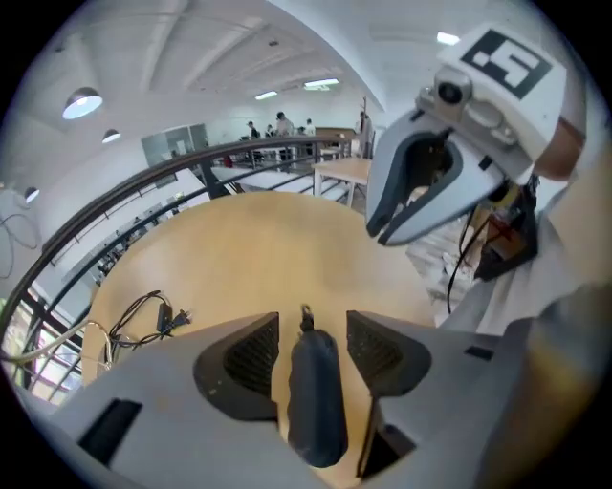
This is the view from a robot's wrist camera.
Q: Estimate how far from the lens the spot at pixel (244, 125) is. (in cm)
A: Approximately 435.4 centimeters
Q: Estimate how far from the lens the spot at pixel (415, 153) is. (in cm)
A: Approximately 9.6 centimeters
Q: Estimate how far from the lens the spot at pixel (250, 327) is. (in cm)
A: Approximately 6.9 centimeters
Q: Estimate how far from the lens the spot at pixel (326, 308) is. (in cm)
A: Approximately 25.1 centimeters
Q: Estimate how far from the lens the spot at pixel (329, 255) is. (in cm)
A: Approximately 35.6 centimeters
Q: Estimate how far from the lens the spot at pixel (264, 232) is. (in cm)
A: Approximately 42.5 centimeters
